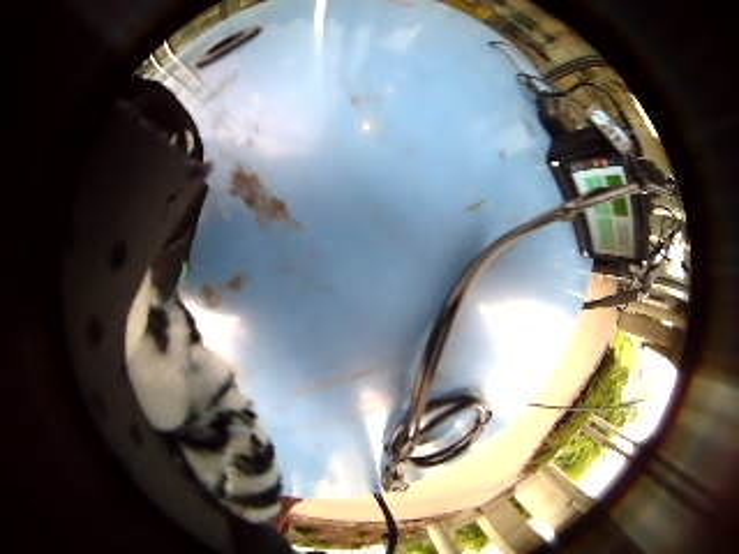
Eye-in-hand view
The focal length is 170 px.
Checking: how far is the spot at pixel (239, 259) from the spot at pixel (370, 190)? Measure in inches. 2.6 inches.
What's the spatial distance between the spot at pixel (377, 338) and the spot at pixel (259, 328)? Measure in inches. 2.2 inches.
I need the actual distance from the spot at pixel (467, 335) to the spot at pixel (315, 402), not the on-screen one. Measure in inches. 3.9 inches.
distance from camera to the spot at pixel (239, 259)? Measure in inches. 2.4 inches.
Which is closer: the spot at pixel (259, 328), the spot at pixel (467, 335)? The spot at pixel (259, 328).
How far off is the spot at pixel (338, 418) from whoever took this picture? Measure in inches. 3.2 inches.
